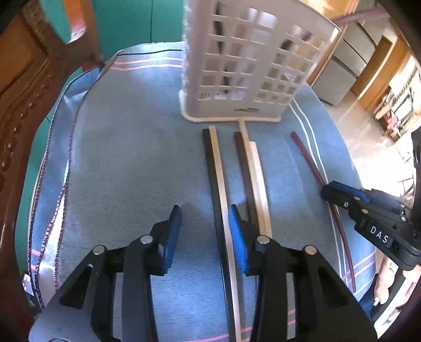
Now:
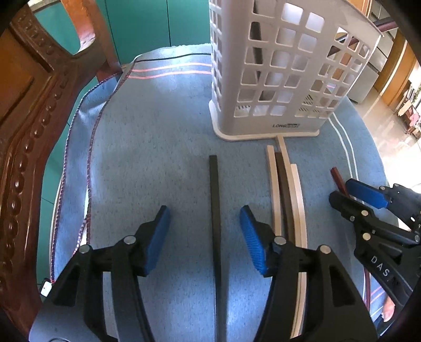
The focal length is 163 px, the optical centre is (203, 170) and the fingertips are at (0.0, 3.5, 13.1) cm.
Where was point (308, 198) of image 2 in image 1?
[268, 172]
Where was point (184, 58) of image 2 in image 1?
[160, 53]
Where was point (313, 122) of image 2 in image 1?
[273, 108]
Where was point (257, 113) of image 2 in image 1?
[219, 97]
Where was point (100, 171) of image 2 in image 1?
[79, 145]
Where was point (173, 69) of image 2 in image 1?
[150, 62]
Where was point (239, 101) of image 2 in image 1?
[202, 85]
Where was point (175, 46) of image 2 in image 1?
[154, 43]
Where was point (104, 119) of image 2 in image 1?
[87, 103]
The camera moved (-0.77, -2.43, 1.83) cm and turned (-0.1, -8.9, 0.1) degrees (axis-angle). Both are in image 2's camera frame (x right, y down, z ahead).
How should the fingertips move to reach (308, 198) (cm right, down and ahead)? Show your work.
In image 1: (268, 172)
Lens distortion: too large to triangulate
Depth ~ 12.6 cm
Right of the camera ~ 9.7 cm
Down from the camera ~ 2.6 cm
Offset = (right, down, depth) - fingertips = (9.7, 2.6, 12.6) - (0.0, 3.5, 13.1) = (9.7, -0.9, -0.5) cm
Between the fingers? no
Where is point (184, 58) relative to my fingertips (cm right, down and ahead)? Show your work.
In image 1: (160, 53)
Lens distortion: too large to triangulate
Depth ~ 18.6 cm
Right of the camera ~ -2.7 cm
Down from the camera ~ -15.6 cm
Offset = (right, down, depth) - fingertips = (-2.7, -15.6, 18.6) - (0.0, 3.5, 13.1) = (-2.7, -19.1, 5.5) cm
Between the fingers? no
